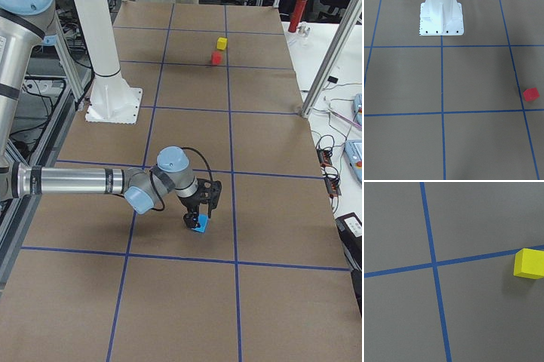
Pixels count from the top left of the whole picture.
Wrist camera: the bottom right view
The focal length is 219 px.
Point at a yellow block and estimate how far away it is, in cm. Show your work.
Location: (530, 263)
Opposite edges: (529, 278), (532, 249)
Apparent size = √((532 − 529)² + (278 − 249)²) = 29 px
Actual size ≈ 6.0 cm
Depth = focal length × actual size / apparent size = 219 × 6.0 / 29 = 45.3 cm
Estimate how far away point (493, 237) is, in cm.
48.6
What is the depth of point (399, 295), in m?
0.47
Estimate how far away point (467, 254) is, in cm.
48.1
